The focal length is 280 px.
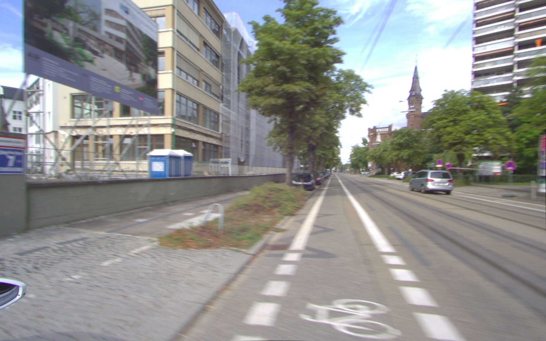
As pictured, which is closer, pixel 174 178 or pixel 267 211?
pixel 267 211

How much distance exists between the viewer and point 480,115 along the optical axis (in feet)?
96.8

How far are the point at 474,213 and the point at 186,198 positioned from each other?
11791 millimetres

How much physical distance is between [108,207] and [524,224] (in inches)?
495

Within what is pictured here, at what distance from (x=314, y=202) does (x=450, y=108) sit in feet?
84.0

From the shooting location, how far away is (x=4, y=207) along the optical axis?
5.42 metres

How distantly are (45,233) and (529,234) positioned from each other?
11.5 meters

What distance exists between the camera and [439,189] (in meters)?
19.2

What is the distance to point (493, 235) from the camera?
7.04m

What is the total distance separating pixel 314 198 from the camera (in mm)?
17210

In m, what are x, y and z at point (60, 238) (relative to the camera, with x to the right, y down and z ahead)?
(-4.34, 1.23, 5.70)

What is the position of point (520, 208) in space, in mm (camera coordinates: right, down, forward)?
(11664, 1475, 13151)

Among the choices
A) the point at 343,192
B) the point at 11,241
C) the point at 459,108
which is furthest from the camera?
the point at 459,108

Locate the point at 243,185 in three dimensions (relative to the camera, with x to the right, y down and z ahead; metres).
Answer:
(-2.15, 0.64, 19.90)

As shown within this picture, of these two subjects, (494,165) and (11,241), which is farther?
(494,165)

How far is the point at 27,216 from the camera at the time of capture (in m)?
5.89

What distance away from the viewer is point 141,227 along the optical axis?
707cm

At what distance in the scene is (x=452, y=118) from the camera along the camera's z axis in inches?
1203

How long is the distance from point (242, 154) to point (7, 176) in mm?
37447

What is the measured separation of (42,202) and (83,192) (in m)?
1.07

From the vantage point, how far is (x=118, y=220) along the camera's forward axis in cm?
762

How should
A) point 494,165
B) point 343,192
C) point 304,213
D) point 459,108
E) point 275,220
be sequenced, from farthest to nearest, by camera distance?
point 494,165 → point 459,108 → point 343,192 → point 304,213 → point 275,220

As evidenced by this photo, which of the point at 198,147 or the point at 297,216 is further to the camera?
the point at 198,147
